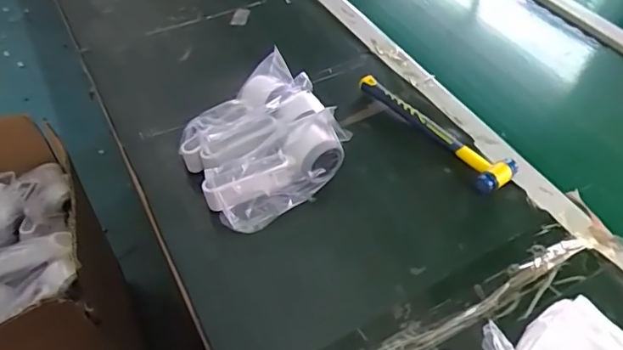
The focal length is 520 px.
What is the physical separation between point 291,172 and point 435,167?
7.21 inches

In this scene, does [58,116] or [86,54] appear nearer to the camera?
[86,54]

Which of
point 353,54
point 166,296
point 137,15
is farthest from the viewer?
point 166,296

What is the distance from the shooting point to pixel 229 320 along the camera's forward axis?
523mm

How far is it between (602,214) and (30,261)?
81.8 centimetres

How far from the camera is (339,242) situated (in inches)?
23.06

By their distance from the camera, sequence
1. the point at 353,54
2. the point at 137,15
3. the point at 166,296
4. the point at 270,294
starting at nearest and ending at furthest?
the point at 270,294
the point at 353,54
the point at 137,15
the point at 166,296

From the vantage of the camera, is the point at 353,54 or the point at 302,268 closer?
the point at 302,268

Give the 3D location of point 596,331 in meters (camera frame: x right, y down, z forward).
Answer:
(0.242, 0.133, 0.439)

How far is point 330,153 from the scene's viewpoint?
611 mm

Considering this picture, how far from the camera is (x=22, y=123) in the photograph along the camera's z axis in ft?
3.137

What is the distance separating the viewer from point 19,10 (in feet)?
7.389

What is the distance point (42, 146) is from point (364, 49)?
63.8cm

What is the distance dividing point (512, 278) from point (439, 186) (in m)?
0.138

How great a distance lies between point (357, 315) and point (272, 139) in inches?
8.84

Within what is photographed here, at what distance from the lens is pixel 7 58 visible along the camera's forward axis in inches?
80.08

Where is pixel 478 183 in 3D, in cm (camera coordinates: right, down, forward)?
(19.9, 1.0, 61.5)

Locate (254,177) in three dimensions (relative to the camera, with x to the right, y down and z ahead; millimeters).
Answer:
(-66, 3, 593)

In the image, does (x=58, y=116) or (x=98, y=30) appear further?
(x=58, y=116)

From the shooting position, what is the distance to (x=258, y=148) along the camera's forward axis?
0.594m

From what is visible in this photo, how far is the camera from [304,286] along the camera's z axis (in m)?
0.545

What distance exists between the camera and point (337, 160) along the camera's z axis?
628 mm

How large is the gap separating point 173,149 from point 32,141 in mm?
466
